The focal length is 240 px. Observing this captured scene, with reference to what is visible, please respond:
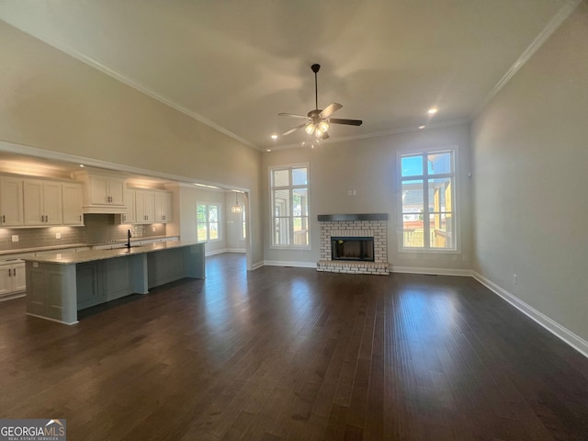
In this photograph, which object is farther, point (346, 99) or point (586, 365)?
point (346, 99)

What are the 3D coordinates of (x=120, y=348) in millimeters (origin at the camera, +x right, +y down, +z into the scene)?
(-1862, 1378, 2574)

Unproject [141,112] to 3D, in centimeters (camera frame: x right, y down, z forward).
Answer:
(-246, -174, 385)

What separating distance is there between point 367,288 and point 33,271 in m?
5.38

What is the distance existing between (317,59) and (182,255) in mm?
4894

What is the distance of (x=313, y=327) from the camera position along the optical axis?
300 centimetres

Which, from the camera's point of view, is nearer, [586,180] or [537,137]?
[586,180]

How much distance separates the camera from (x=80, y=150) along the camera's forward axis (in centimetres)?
316

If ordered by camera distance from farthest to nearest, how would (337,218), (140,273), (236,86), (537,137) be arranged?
1. (337,218)
2. (140,273)
3. (236,86)
4. (537,137)

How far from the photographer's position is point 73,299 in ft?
10.6

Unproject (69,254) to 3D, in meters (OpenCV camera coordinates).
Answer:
(-3.52, 0.54, 3.76)

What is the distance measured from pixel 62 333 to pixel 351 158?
627cm

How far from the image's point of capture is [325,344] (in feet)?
8.47

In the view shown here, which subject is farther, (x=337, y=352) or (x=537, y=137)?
(x=537, y=137)

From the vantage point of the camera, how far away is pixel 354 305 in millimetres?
3736

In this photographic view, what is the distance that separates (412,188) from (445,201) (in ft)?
2.50

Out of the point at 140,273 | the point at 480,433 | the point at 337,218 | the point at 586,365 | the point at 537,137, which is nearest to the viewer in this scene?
the point at 480,433

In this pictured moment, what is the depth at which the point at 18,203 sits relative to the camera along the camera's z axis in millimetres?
4586

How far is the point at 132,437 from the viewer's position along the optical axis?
150cm

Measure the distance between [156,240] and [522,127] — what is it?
28.7 feet

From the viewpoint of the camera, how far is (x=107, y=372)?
85.2 inches

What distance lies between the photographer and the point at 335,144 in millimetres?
6402

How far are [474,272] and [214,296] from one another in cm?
546
